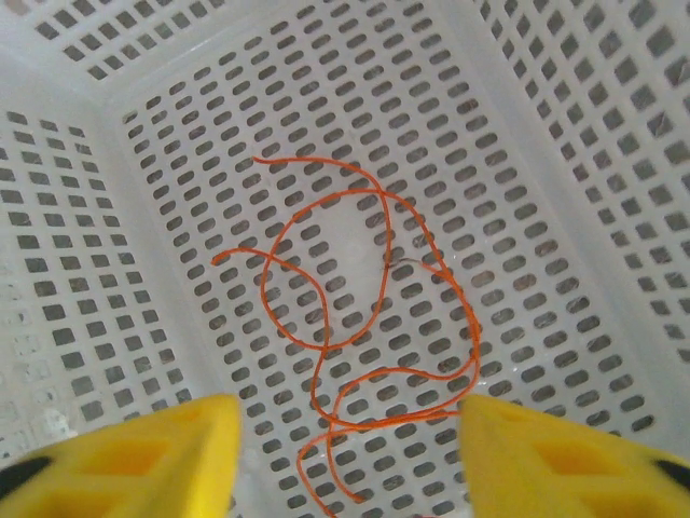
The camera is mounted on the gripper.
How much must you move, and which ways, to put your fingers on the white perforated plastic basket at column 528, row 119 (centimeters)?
8.0 to the right, 4.5 up, 12.6 forward
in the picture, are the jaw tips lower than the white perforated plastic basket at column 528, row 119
yes
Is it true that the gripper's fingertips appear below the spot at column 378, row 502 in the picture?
no
